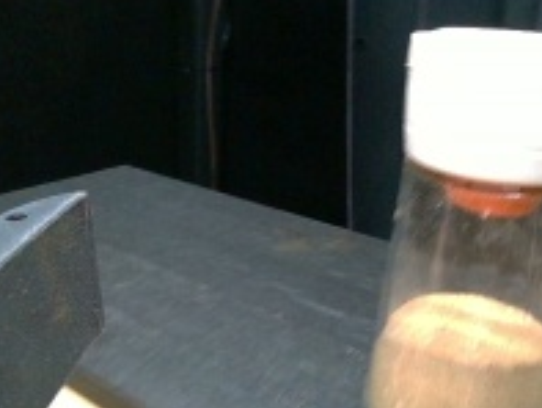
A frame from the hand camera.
Find a jar. Give the pixel, then the depth in feet.
(488, 252), 0.5 feet
Estimate the distance from the camera to the point at (400, 136).
4.8 feet
Range to the point at (331, 307)?
0.9 feet
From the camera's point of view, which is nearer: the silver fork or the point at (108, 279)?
I can't spot any silver fork.
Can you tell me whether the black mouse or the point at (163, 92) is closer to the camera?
I can't spot any black mouse.
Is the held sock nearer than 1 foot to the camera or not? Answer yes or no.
I don't see any held sock in this image.
